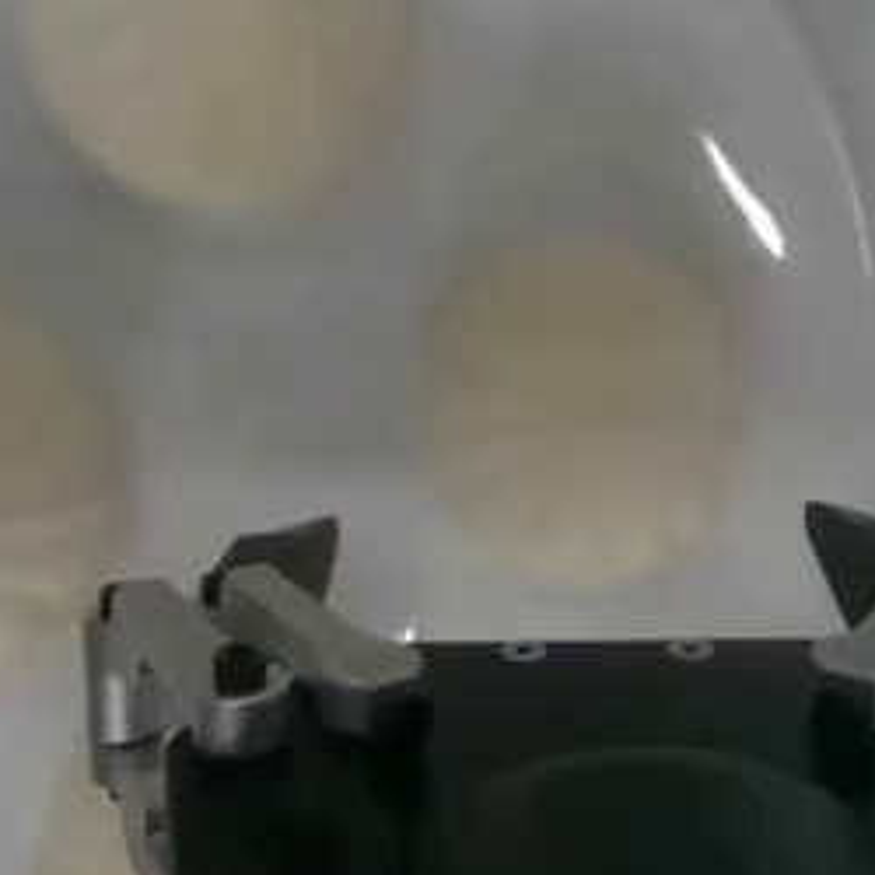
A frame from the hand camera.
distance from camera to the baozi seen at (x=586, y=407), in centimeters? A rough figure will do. About 28 cm.
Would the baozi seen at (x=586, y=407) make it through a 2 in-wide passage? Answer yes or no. No.
